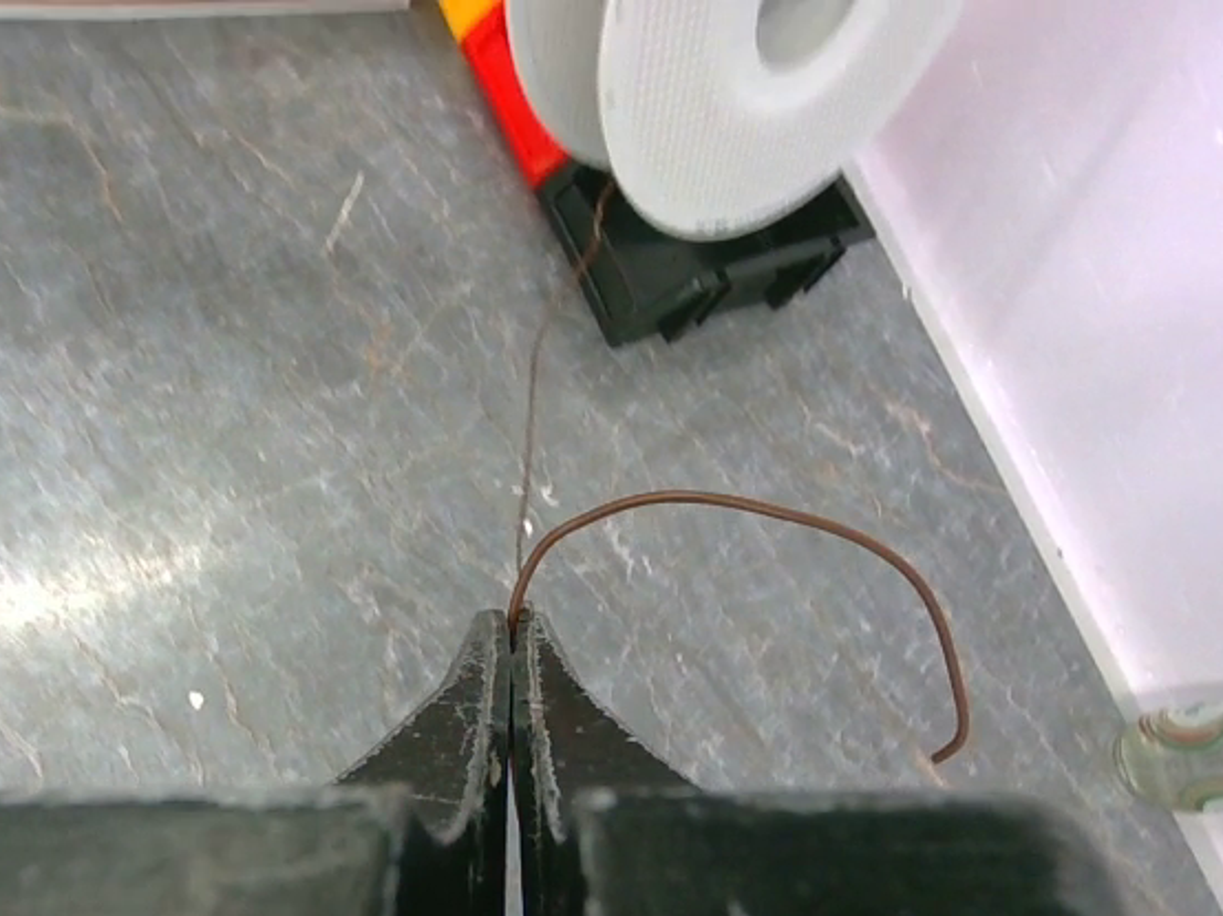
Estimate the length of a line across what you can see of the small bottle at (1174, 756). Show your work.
Physical size ≈ 6.2 cm
Opposite edges: (1174, 709), (1174, 808)
Size in the image = 808 - 709 = 99 px
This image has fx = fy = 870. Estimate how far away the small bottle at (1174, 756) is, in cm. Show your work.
Distance from the camera = focal length * physical size / size in the image = 870 * 6.2 / 99 = 54.5 cm
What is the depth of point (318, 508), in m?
0.482
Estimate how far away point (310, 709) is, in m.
0.449
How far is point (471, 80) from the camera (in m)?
0.600
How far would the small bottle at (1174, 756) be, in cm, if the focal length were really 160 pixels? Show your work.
Distance from the camera = focal length * physical size / size in the image = 160 * 6.2 / 99 = 10.0 cm
